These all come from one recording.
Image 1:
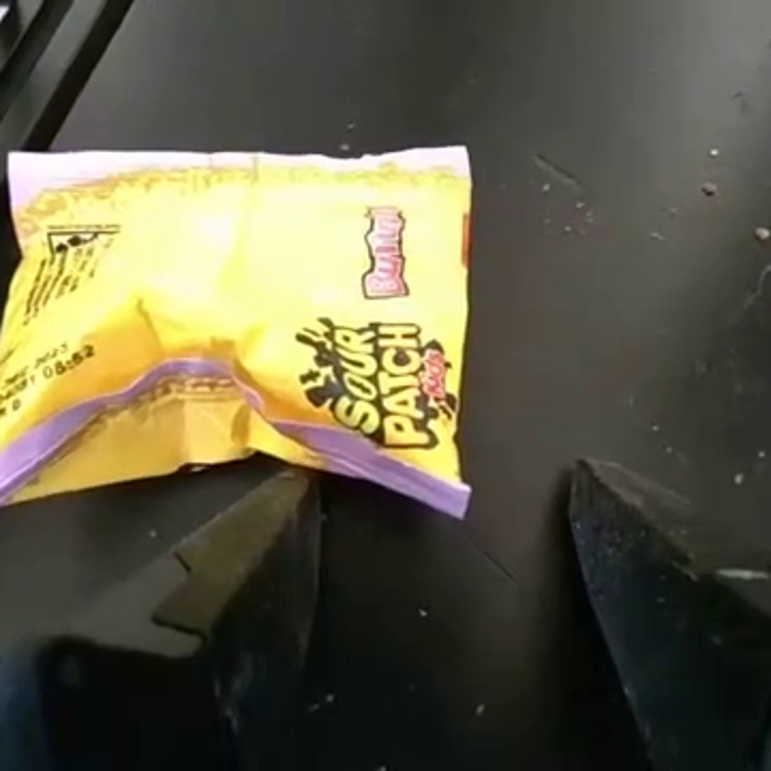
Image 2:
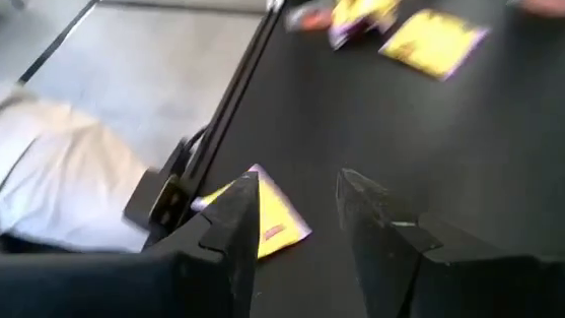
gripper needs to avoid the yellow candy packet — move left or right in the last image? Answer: left
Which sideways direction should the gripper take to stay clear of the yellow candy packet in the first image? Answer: right
